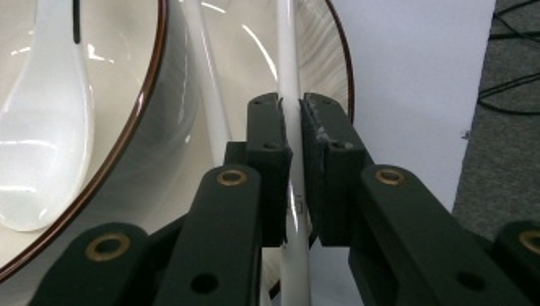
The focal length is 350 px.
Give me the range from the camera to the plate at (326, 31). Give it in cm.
12.1 centimeters.
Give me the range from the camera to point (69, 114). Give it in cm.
11.5 centimeters.
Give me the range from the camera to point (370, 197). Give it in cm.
7.0 centimeters.
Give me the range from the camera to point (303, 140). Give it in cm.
10.2 centimeters.
